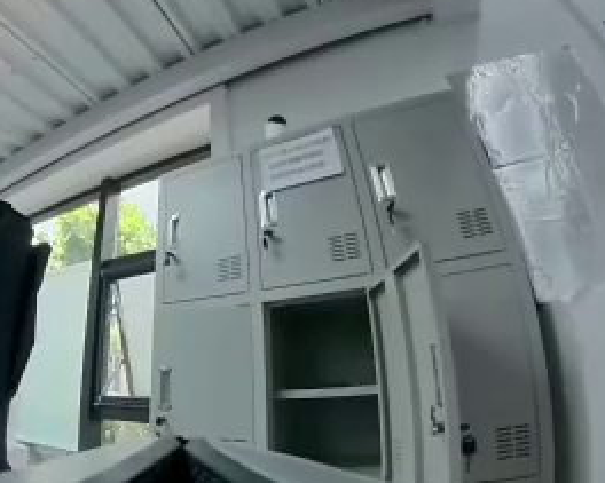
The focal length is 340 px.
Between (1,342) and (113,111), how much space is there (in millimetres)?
2114

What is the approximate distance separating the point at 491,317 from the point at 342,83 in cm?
124.0

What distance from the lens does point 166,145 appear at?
6.388 ft

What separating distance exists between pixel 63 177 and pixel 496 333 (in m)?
2.488

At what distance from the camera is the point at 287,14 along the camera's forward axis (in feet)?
5.543

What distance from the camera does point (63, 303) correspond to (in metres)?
1.892

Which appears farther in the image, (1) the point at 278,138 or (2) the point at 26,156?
(2) the point at 26,156

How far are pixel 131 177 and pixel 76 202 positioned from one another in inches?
20.97

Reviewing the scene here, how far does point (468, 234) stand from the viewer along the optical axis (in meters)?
0.768

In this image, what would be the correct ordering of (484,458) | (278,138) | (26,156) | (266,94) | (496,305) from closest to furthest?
1. (484,458)
2. (496,305)
3. (278,138)
4. (266,94)
5. (26,156)

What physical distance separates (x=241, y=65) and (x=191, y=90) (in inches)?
12.15

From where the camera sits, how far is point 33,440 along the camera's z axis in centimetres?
156.6

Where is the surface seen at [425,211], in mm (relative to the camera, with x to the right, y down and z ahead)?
(278, -68, 811)

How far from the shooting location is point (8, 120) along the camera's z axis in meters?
1.792

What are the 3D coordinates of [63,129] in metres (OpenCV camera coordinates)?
(-1.549, -0.809, 1.910)

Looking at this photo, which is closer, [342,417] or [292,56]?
[342,417]

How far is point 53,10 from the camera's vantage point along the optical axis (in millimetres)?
1281

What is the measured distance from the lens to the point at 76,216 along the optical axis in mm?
2187

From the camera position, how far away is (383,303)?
0.730 m

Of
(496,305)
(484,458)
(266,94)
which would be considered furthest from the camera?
(266,94)

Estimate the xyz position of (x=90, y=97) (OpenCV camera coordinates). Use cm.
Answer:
(-127.4, -96.0, 183.7)

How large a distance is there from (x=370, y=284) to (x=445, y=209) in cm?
24.1

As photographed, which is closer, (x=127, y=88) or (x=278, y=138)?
(x=278, y=138)
